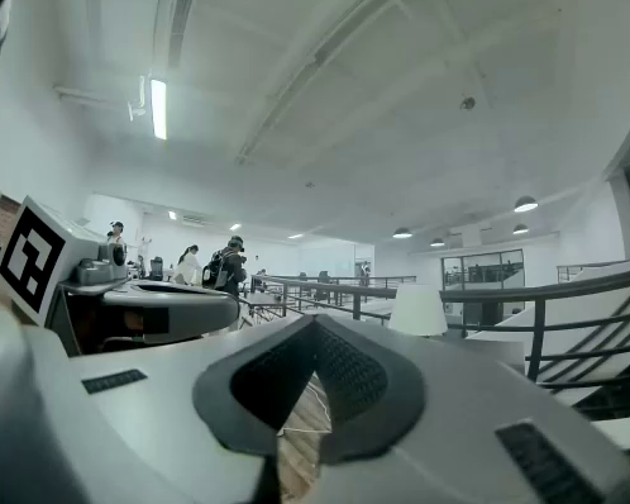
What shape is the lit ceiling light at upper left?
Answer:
Long, thin rectangle
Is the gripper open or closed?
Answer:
Slightly open
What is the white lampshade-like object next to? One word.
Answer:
Railing
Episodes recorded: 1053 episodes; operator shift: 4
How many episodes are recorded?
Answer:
1053 episodes
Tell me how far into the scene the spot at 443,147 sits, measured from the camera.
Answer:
approximately 3.10 meters
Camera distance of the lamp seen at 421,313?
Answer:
approximately 0.60 meters
